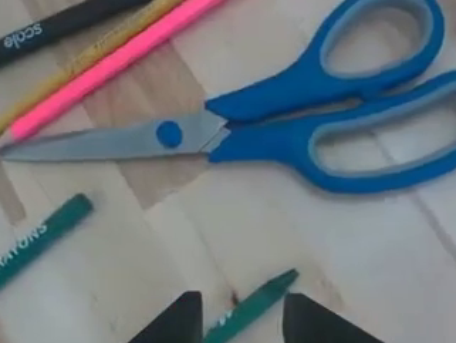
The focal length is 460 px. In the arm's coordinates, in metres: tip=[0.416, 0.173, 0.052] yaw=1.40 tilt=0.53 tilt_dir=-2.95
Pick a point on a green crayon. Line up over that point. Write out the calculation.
Green crayon: at (245, 313)
Spot straight below the gripper: (262, 303)
Error right in the picture ≈ -0.006 m
Error up in the picture ≈ -0.004 m
Picture right, in the arm's axes = (cos(yaw), sin(yaw)) = (cos(1.40), sin(1.40)) = (0.170, 0.985)
Picture up, in the arm's axes = (-sin(yaw), cos(yaw)) = (-0.985, 0.170)
Move = error right × picture right + error up × picture up = -0.006 × (0.170, 0.985) + (-0.004) × (-0.985, 0.170) = (0.003, -0.007) m
Goal = tip + move = (0.416, 0.173) + (0.003, -0.007) = (0.419, 0.166) m
Length of the move = √(0.003² + (-0.007)²) = 0.008 m
Lined up before moving (within 0.02 m)? 0.008 < 0.02, so yes
